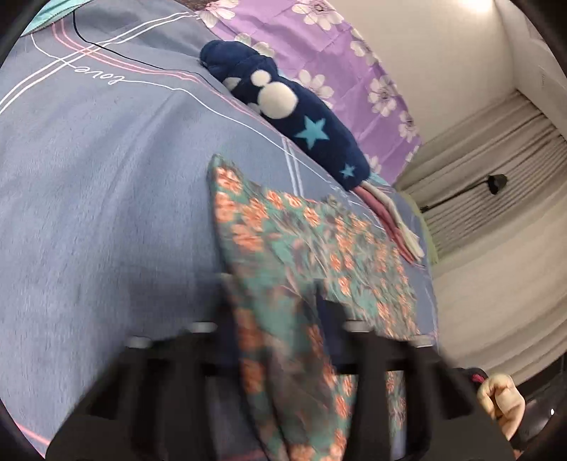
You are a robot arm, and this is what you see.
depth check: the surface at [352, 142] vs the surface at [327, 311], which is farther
surface at [352, 142]
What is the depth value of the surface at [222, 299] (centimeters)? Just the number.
11
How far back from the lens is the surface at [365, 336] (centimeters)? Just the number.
7
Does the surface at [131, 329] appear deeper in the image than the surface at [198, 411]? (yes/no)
yes
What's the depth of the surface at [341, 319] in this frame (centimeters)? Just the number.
9
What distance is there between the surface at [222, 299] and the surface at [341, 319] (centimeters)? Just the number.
6
